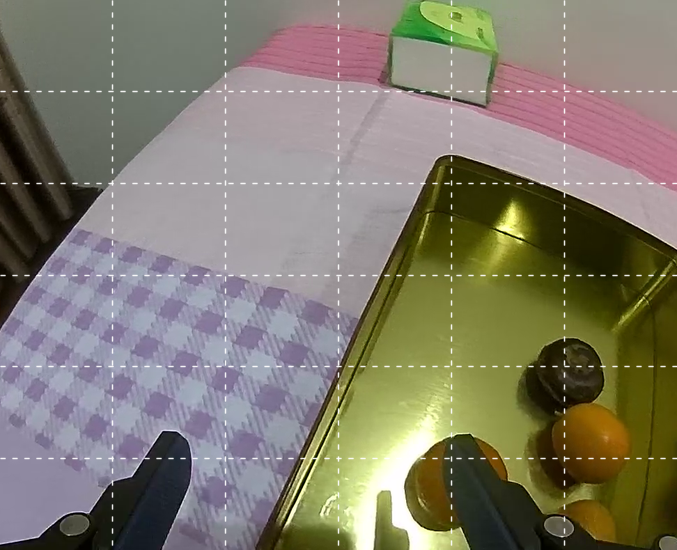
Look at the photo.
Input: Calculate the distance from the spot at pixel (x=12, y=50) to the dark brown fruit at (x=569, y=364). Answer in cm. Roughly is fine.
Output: Close to 105 cm.
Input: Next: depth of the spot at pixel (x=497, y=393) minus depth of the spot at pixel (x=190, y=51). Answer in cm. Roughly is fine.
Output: Close to -36 cm.
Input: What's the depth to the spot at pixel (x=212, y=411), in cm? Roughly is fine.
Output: Looks like 19 cm.
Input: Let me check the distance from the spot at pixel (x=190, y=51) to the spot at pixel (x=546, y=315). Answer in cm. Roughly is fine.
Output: My estimate is 60 cm.
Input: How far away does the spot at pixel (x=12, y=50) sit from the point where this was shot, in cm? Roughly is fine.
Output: It's about 62 cm away.
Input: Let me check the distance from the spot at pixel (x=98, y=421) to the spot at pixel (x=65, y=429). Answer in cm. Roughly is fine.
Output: roughly 2 cm
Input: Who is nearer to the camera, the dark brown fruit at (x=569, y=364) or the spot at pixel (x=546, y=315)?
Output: The dark brown fruit at (x=569, y=364), by the look of it.
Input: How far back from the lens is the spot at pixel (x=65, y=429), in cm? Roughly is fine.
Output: 18 cm from the camera.
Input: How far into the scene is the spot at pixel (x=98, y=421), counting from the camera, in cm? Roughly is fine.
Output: 19 cm from the camera.
